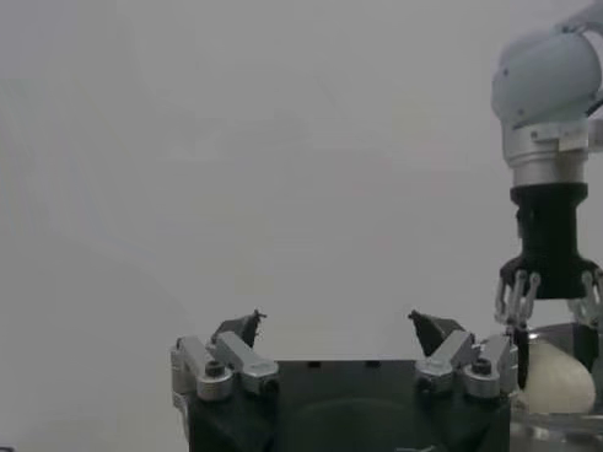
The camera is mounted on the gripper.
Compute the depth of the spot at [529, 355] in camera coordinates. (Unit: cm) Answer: 37.3 cm
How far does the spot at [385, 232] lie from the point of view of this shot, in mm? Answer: 650 mm
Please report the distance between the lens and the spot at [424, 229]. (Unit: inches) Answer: 25.8 in
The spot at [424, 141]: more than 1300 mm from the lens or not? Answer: no
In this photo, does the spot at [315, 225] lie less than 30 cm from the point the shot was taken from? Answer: no
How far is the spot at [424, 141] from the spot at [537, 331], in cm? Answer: 34.4 cm
